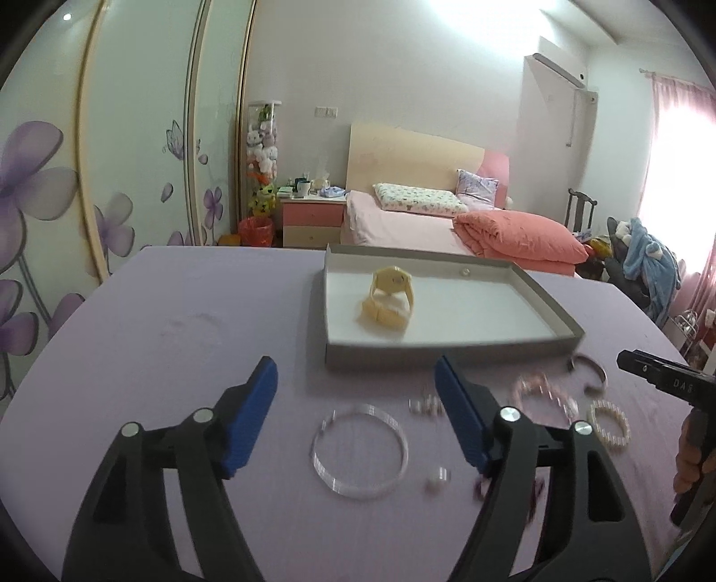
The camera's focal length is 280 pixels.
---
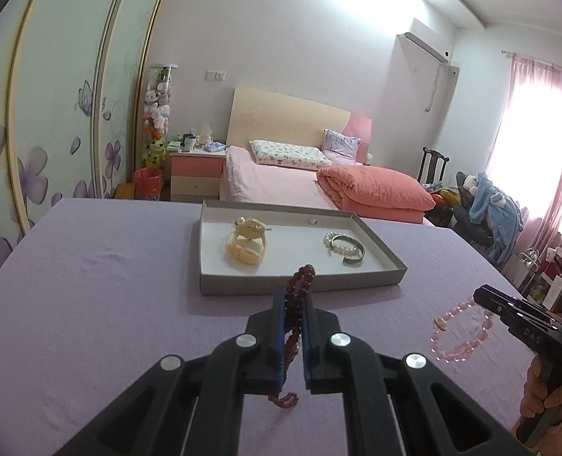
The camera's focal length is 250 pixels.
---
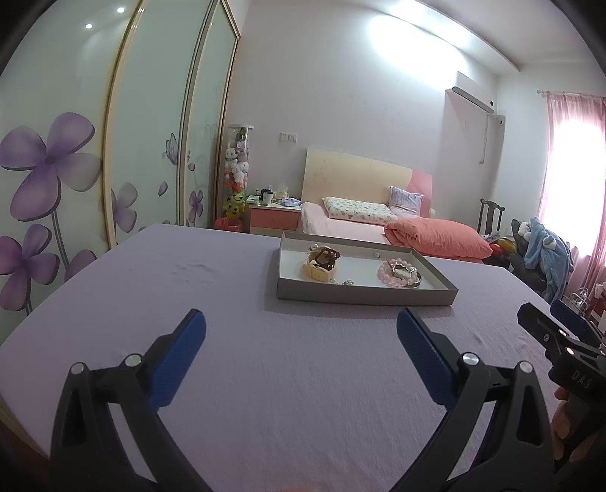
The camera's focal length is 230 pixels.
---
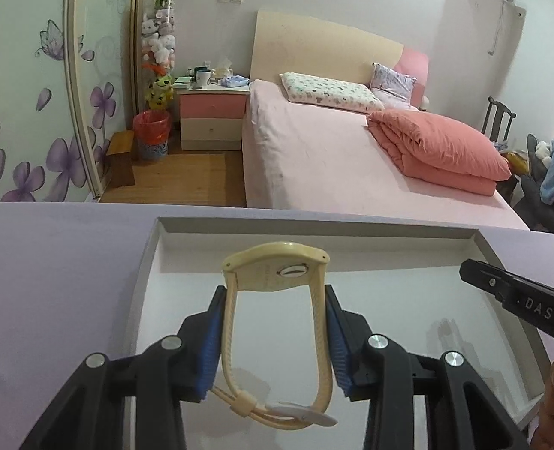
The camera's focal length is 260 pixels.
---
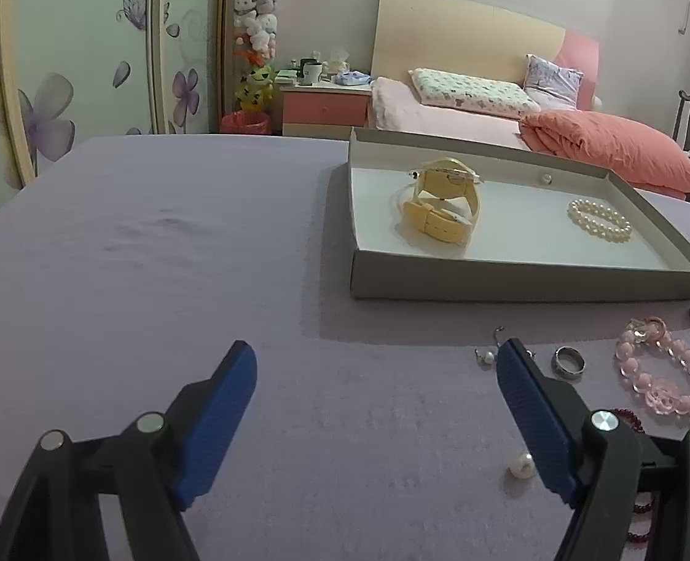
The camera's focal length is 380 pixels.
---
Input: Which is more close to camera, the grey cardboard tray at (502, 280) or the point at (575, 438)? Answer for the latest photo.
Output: The point at (575, 438)
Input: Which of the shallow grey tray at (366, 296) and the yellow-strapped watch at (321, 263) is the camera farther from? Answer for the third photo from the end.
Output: The yellow-strapped watch
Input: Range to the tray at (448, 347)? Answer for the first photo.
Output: 0.24 m
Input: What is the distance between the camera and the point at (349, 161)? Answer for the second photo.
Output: 2.30 m
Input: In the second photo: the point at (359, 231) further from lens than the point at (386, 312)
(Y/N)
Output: Y
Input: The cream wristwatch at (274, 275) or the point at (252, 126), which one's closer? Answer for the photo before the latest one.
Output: The cream wristwatch at (274, 275)
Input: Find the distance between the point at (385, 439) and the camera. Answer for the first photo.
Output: 0.19 m
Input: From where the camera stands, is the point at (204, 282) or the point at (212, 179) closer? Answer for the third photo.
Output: The point at (204, 282)
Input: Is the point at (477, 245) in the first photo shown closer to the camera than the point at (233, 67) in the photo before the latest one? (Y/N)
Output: Y
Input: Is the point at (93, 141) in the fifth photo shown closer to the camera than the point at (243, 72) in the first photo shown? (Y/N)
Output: Y
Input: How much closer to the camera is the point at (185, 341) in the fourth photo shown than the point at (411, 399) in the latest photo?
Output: 0.10 m
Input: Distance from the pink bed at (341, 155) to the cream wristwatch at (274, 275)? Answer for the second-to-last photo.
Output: 1.04 m
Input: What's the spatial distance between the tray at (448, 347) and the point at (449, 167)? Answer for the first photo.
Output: 2.28 m
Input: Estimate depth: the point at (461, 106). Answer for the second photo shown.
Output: 2.24 m
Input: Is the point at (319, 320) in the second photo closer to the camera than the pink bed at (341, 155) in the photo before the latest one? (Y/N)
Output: Y
